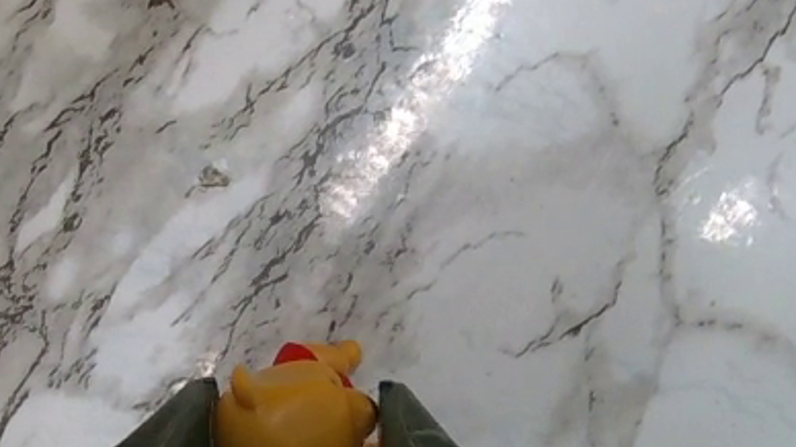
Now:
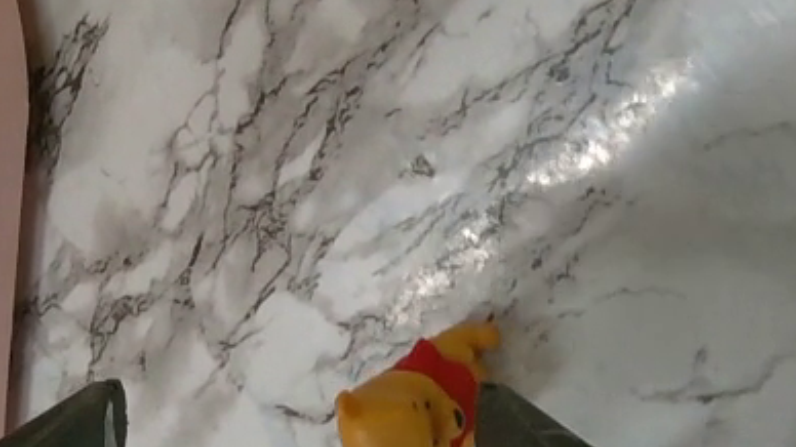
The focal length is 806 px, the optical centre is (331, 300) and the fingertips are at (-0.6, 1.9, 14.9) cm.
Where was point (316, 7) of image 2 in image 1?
[46, 31]
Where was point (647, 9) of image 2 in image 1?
out of view
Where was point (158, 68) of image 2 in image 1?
out of view
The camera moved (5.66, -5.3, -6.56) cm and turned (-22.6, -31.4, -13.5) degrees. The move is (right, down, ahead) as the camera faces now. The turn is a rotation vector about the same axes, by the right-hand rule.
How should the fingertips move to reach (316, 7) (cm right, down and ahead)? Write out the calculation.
In image 1: (46, 31)
Lens distortion: small
With the camera's turn undone = (46, 31) rotated by (22.6, 31.4, 13.5) degrees = (624, -416)
Disparity in y = -416 − 7 = -423 px
Pixels from centre = -416 − 300 = -716 px
Depth = (focal length × move down − pixels from centre × move ahead) ÷ disparity = (806 × (-5.3) − (-716) × (-6.56)) ÷ (-423) = (-4271.8 − 4696.96) ÷ (-423) = -8968.76 ÷ (-423) = 21.2 cm
Right of the camera = (x − centre x) × depth ÷ focal length = (316 − 331) × 21.2 ÷ 806 = -0.4 cm
Down from the camera = (y − centre y) × depth ÷ focal length = (7 − 300) × 21.2 ÷ 806 = -7.7 cm
From the fingertips = (right, down, depth) − fingertips = (-0.4, -7.7, 21.2) − (-0.6, 1.9, 14.9) = (0.2, -9.6, 6.3) cm
Is that point where the fingertips would close? no
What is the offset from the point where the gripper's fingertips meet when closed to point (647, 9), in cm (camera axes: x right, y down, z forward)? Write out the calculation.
In image 1: out of view, so can't triangulate
Depth by eye ≈ 16.9 cm
Right of the camera = (x − centre x) × depth ÷ focal length = (647 − 331) × 16.9 ÷ 806 = 6.6 cm
Down from the camera = (y − centre y) × depth ÷ focal length = (9 − 300) × 16.9 ÷ 806 = -6.1 cm
From the fingertips = (right, down, depth) − fingertips = (6.6, -6.1, 16.9) − (-0.6, 1.9, 14.9) = (7.2, -8.0, 2.0) cm
Is that point where the fingertips would close? no
